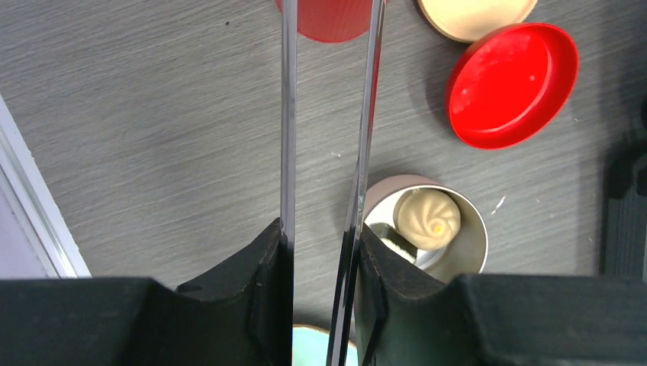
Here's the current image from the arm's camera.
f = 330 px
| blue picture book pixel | Not visible |
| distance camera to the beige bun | 30.0 cm |
